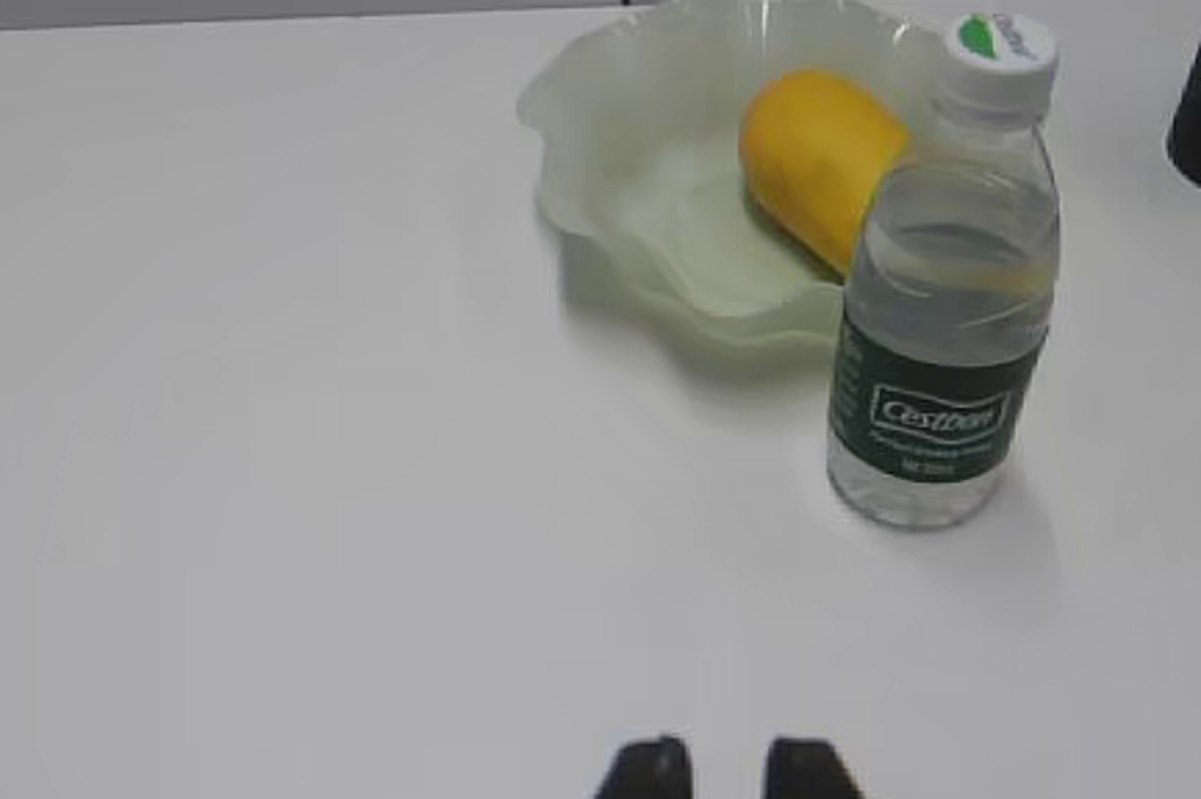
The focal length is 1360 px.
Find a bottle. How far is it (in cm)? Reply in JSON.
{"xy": [949, 289], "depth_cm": 39.4}
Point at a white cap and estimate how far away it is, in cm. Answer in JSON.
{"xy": [999, 73], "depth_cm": 35.2}
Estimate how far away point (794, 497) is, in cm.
47.2
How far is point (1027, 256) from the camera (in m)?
0.389
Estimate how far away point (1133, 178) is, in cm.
60.9
